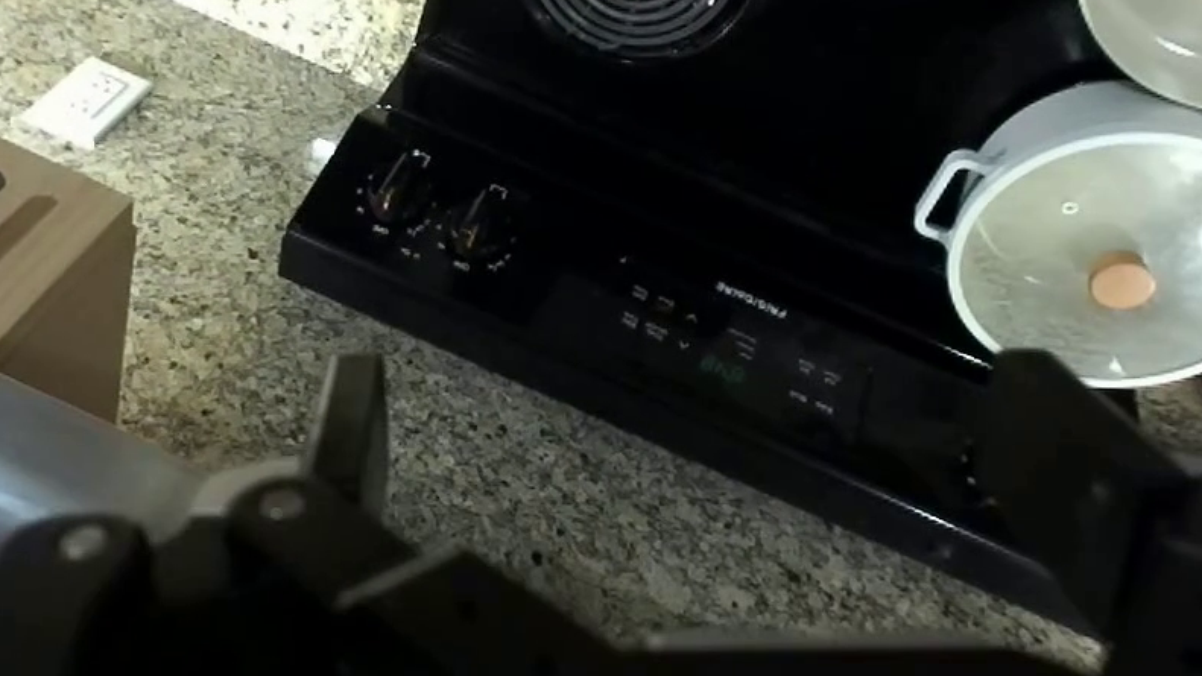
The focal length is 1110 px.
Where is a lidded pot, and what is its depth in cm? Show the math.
Position in the image: (1129, 210)
Opposite edges: (1048, 96), (1189, 378)
Apparent size = sqrt((1189 - 1048)^2 + (378 - 96)^2) = 315 px
Real size ≈ 25.3 cm
Depth = focal length * real size / apparent size = 1110 * 25.3 / 315 = 89.2 cm
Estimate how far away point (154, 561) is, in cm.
11.0
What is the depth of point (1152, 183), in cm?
85.3
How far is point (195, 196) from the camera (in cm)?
101.5
